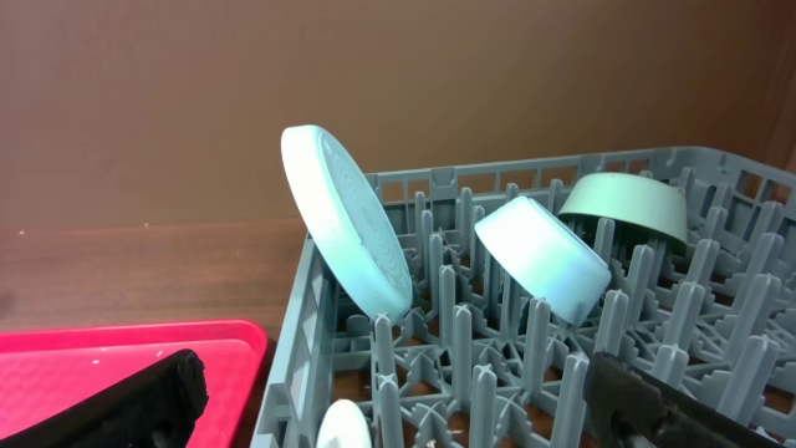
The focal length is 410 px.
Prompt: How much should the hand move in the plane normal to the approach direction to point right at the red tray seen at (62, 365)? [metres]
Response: left: 0.308 m, down: 0.202 m

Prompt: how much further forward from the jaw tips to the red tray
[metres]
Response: 0.207 m

